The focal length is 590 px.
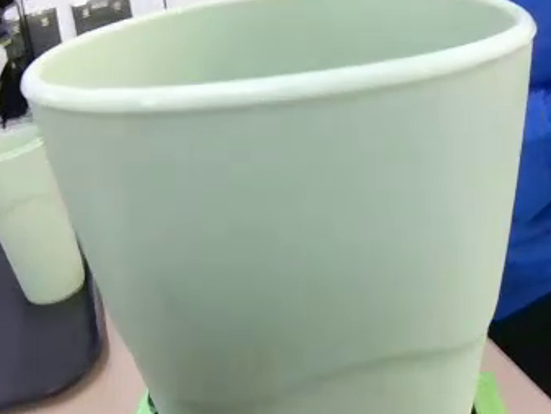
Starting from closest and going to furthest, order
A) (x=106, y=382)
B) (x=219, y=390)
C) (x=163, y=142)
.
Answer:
(x=163, y=142)
(x=219, y=390)
(x=106, y=382)

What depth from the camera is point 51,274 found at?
1.748 feet

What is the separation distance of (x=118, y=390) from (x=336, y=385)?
0.391m

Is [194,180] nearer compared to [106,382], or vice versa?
[194,180]

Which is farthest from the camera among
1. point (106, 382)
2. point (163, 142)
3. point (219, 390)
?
point (106, 382)

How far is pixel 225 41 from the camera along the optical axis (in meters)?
0.124

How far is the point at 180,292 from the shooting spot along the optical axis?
0.240 ft

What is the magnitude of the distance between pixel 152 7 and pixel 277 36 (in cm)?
425.1

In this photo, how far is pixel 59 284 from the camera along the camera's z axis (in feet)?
1.776

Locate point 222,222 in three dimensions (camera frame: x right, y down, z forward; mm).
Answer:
(-6, 2, 65)

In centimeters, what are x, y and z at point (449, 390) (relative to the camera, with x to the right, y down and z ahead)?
(2.8, 3.0, 9.0)

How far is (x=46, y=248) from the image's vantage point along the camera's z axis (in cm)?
52.0

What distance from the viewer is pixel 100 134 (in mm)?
63

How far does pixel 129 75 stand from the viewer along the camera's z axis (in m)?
0.112

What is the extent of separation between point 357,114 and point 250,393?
0.146 feet

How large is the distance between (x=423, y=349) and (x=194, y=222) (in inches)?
1.50

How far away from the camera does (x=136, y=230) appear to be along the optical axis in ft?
0.229

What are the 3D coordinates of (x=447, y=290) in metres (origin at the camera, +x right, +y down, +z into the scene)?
(0.023, 0.011, 0.076)

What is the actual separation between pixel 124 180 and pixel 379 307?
35 millimetres

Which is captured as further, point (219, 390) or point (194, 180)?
point (219, 390)

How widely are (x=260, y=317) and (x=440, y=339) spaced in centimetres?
2.8

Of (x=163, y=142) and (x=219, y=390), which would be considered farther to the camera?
(x=219, y=390)

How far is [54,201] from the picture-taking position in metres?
0.511
